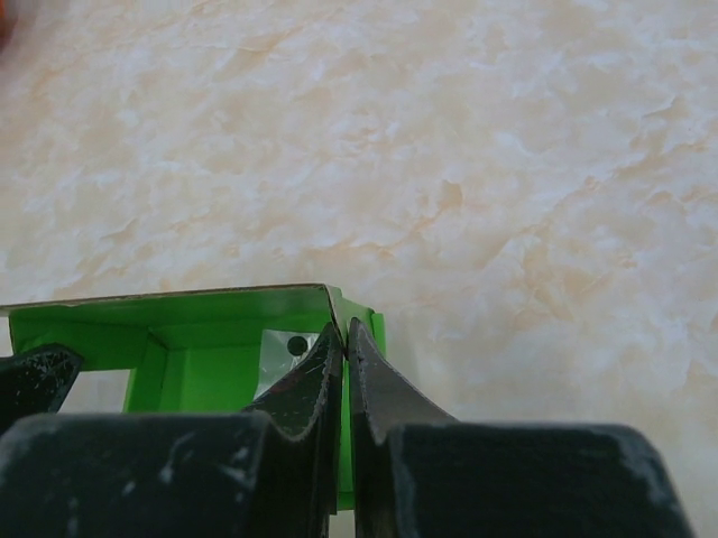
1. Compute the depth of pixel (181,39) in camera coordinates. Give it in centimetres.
36.9
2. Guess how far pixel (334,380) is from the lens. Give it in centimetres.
9.6
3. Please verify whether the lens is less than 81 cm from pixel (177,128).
yes
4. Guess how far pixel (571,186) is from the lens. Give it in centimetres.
24.7
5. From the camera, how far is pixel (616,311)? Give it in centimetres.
21.5
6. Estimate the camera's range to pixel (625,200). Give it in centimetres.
23.8
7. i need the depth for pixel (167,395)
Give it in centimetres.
22.8
